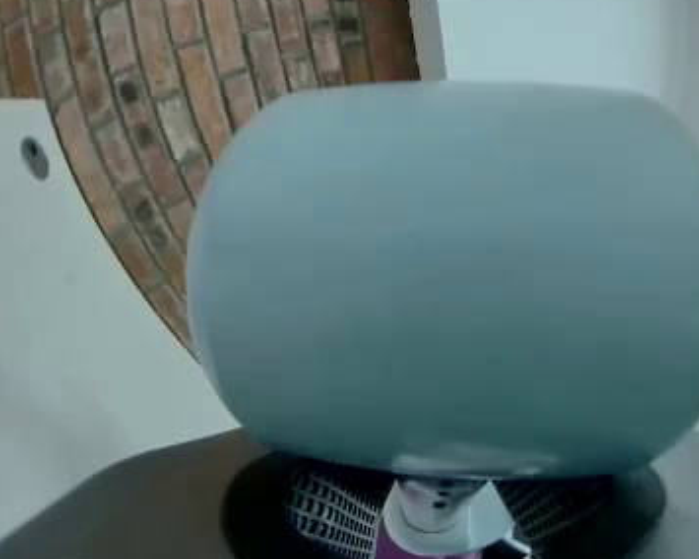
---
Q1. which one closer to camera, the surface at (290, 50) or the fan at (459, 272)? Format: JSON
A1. {"result": "fan at (459, 272)"}

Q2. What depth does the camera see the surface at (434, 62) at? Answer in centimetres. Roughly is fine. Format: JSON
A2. {"result_cm": 46}

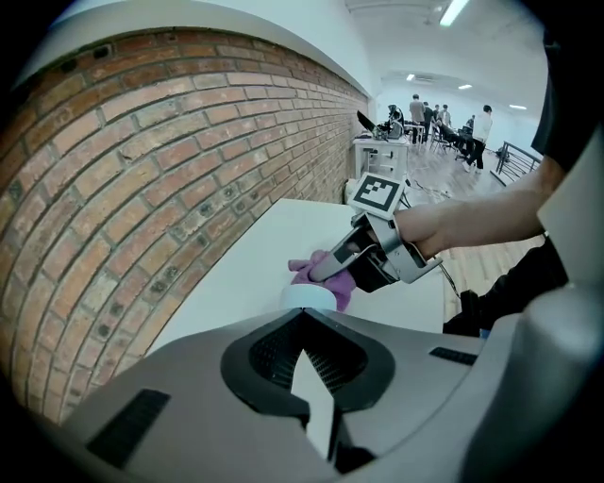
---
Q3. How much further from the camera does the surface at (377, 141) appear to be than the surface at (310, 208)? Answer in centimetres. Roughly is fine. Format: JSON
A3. {"result_cm": 72}

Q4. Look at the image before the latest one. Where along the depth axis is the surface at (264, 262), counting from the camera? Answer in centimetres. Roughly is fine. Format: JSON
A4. {"result_cm": 5}

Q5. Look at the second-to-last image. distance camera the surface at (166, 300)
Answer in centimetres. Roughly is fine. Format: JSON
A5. {"result_cm": 61}

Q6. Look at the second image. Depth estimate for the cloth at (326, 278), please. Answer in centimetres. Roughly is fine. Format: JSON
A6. {"result_cm": 20}

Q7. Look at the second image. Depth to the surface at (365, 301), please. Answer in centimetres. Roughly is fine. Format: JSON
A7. {"result_cm": 28}

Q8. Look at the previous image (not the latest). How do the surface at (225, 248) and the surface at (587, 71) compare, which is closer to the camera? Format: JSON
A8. {"result": "surface at (225, 248)"}

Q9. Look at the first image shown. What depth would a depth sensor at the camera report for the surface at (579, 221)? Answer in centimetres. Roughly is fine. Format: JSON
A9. {"result_cm": 3}

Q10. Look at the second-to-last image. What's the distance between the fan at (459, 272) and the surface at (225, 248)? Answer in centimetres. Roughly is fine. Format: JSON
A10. {"result_cm": 4}

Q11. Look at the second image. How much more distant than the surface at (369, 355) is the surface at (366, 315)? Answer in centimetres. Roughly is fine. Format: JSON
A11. {"result_cm": 21}

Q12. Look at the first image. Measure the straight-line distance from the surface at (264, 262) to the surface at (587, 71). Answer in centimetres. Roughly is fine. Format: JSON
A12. {"result_cm": 99}

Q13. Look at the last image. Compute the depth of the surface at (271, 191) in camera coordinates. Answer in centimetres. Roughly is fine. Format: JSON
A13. {"result_cm": 59}

